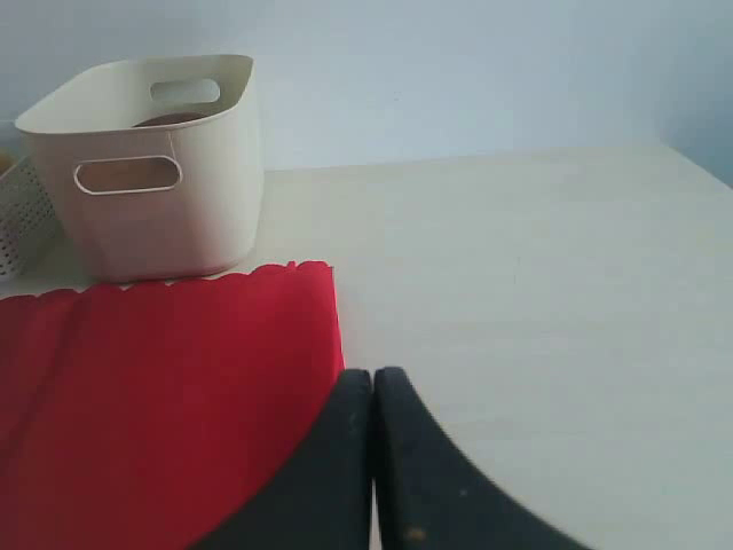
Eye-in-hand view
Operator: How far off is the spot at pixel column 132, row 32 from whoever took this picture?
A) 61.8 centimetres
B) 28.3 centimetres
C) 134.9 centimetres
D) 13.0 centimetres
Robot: A) 61.8 centimetres
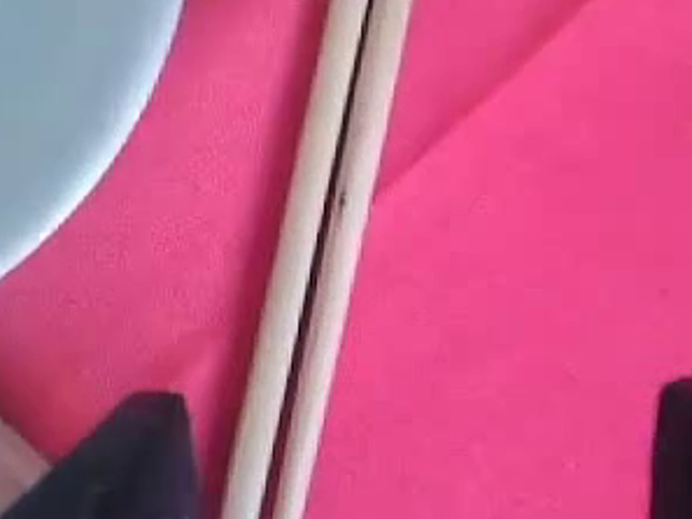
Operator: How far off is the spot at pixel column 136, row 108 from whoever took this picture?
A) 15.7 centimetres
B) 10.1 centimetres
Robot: A) 15.7 centimetres
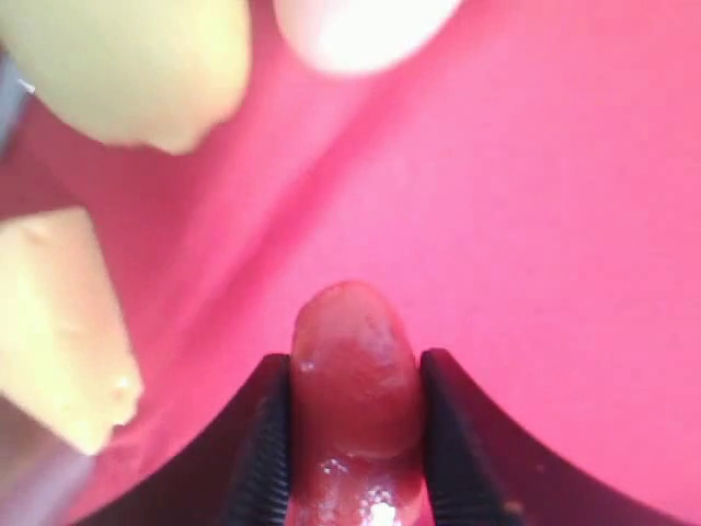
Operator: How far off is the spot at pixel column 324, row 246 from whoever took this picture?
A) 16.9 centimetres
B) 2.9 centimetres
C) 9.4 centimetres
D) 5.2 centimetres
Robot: A) 16.9 centimetres
